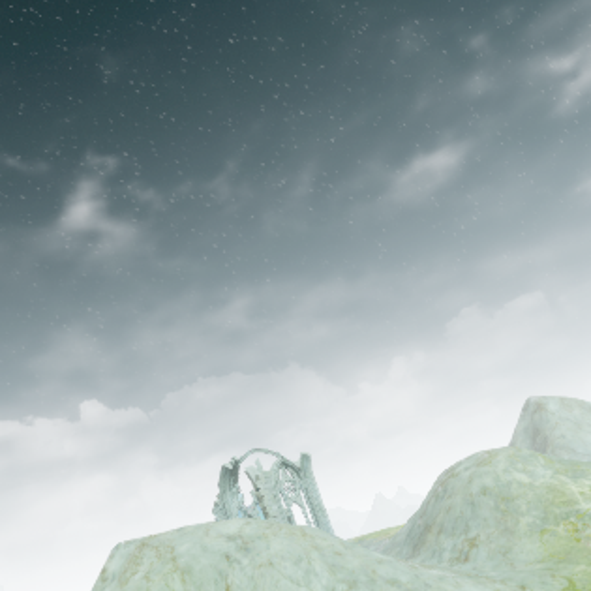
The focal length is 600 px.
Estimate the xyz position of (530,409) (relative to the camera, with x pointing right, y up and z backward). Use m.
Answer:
(26.49, -14.28, -75.68)

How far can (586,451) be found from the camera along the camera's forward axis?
66356 millimetres

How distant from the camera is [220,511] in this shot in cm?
5250

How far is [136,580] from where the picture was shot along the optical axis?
2227 cm

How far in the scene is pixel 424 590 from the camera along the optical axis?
2084cm

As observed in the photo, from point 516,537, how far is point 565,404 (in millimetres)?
53478

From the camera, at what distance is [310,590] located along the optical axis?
2107 cm

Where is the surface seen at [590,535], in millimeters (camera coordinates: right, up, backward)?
(10365, -8977, -23355)

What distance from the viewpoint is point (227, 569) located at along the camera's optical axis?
21975 mm

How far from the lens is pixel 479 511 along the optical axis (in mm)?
26954

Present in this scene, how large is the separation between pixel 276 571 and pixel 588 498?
12.5m

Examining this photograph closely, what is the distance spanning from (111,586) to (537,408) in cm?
6290

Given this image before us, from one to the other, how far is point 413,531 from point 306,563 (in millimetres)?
9784

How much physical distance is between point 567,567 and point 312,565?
8694mm

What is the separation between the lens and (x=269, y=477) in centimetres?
5035

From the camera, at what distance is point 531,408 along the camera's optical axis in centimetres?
7554

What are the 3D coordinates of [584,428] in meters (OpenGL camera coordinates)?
(29.87, -15.05, -69.78)
